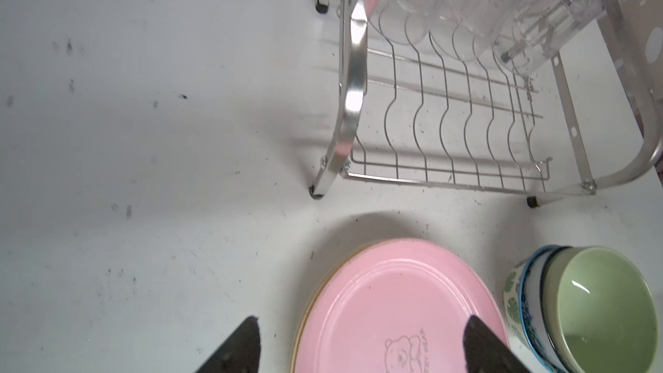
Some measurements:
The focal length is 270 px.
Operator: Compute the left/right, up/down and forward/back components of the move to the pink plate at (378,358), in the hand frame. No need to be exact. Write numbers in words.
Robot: right by two centimetres; down by sixteen centimetres; forward by eight centimetres
